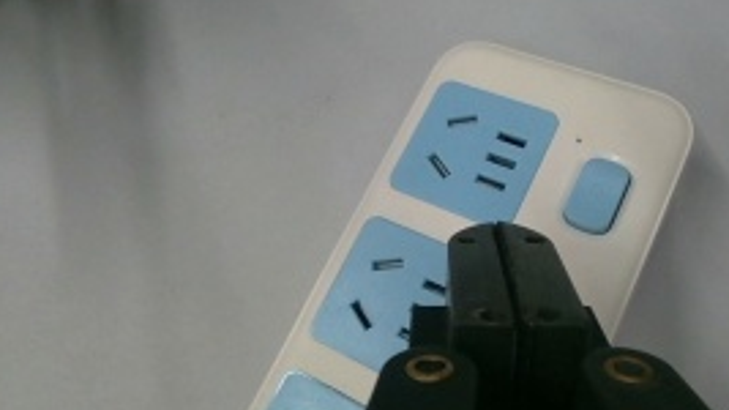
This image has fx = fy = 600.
(1) Planning a pinch grasp on the blue switch at (604, 179): how wide is it?
Solution: I'd put it at 1.2 cm.
(2) Give an estimate of the overall length of the blue switch at (604, 179).
Solution: It's 1.8 cm long.
(3) Let me check the distance from the white power strip at (541, 146) to the blue switch at (604, 179).
Solution: Around 1.8 cm, point to point.
